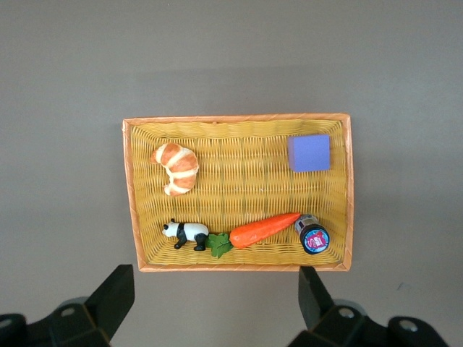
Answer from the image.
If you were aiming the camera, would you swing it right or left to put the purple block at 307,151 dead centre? right
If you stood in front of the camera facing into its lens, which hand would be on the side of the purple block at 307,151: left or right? left
